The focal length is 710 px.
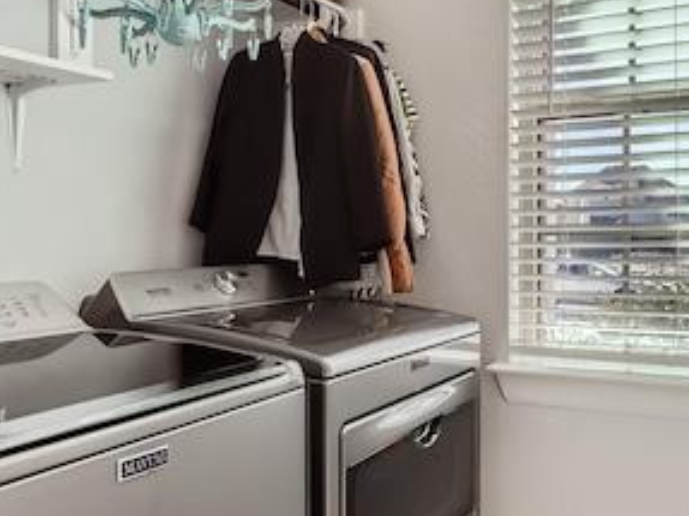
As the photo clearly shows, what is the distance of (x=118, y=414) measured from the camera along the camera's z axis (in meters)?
1.04

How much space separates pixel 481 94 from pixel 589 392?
93 centimetres

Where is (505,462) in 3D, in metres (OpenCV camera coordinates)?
(0.49, 0.61, 2.09)

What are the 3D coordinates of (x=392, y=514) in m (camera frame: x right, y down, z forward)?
(0.12, 0.57, 1.60)

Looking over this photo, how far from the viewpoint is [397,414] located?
158 cm

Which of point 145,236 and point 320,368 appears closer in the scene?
point 320,368

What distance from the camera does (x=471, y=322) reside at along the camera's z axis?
1901 millimetres

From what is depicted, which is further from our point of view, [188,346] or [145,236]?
[145,236]

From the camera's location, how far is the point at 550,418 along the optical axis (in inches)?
78.7

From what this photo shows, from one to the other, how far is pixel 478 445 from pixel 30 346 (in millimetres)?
1176

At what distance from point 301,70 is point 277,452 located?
112 centimetres

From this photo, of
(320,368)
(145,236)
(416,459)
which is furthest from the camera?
(145,236)

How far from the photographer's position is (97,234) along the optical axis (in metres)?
1.87

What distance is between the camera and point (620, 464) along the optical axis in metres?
1.90

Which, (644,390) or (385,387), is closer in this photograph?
(385,387)

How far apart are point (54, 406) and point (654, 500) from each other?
5.10 ft

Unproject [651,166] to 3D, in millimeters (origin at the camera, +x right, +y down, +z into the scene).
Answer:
(844, -250, 1832)

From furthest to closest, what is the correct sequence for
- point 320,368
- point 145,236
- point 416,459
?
point 145,236
point 416,459
point 320,368

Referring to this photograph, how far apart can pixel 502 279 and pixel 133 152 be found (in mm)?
1076

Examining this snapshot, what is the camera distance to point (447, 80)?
7.08ft

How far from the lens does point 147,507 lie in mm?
1067

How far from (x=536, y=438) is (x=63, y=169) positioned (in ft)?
4.73

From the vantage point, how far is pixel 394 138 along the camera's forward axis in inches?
79.4
